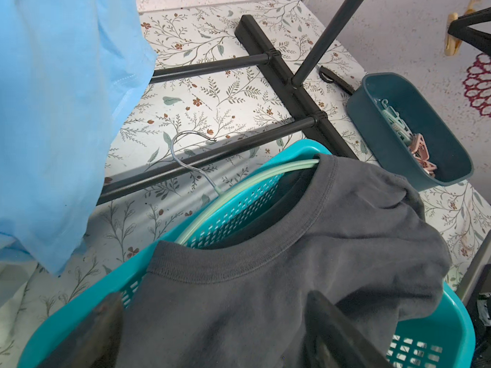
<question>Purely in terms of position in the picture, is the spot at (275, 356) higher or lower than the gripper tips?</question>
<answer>In the picture, the spot at (275, 356) appears lower than the gripper tips.</answer>
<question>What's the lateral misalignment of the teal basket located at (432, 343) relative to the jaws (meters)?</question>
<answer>About 0.225 m right, I think.</answer>
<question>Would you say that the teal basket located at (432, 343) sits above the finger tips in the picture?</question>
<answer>No.</answer>
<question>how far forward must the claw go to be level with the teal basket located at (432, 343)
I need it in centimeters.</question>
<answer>Close to 8.9 cm.</answer>
